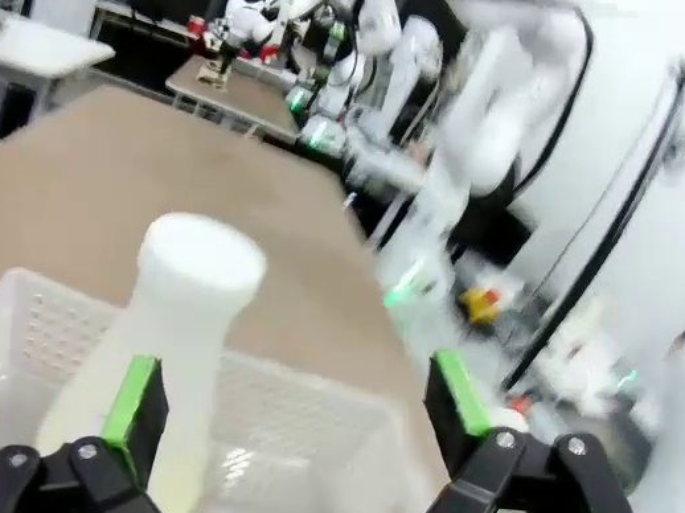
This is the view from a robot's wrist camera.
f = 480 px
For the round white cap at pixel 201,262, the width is 0.049 m.
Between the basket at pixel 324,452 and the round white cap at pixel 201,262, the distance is 0.220 m.
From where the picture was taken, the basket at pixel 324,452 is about 0.333 m away.
